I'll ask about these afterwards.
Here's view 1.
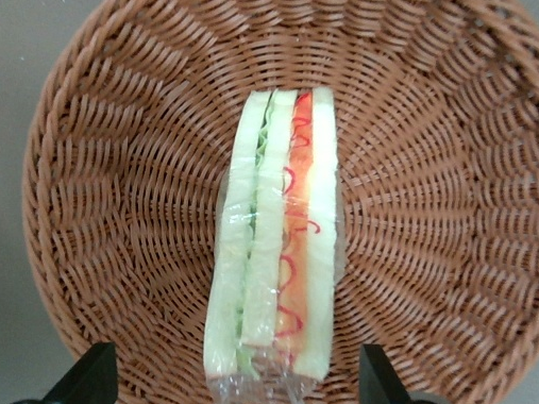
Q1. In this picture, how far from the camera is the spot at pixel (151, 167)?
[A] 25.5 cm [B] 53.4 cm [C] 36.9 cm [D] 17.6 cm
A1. A

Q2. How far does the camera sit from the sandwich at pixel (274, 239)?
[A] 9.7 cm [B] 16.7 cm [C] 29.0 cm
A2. B

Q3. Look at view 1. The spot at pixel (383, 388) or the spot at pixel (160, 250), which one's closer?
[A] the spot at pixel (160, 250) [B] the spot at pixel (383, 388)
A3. B

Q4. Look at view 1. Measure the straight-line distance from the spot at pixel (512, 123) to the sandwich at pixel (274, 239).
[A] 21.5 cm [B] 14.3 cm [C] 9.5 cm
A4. B

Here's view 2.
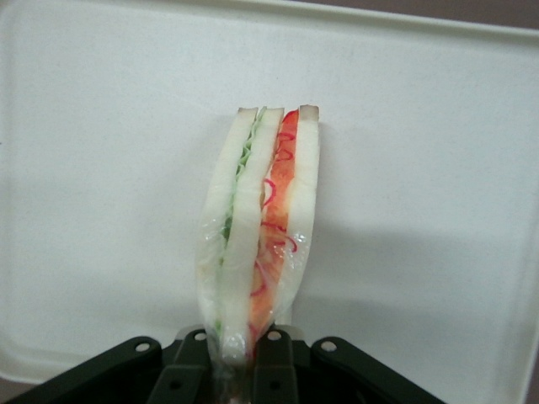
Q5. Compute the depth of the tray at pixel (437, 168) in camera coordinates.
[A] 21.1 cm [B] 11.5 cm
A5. A

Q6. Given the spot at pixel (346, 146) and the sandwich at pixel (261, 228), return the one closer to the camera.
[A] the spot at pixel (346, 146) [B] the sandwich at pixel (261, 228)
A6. B

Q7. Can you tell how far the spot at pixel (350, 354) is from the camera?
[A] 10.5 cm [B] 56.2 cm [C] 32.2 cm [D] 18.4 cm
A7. A

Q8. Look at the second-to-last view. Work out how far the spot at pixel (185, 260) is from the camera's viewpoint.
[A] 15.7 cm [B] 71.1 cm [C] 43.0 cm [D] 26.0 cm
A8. D

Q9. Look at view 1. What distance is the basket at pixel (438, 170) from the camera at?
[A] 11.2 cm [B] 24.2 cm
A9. B

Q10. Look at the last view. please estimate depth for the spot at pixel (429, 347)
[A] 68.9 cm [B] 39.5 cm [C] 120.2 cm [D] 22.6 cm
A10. D

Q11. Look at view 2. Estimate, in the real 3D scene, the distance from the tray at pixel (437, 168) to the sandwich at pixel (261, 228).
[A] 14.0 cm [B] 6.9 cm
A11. A

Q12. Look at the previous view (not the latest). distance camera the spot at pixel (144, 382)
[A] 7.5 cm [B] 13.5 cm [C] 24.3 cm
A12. C

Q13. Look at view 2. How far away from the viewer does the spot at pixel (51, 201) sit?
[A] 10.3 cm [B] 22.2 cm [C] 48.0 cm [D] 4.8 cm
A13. B

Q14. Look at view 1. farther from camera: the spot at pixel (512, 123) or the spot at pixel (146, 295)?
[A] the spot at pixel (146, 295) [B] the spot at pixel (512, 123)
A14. A

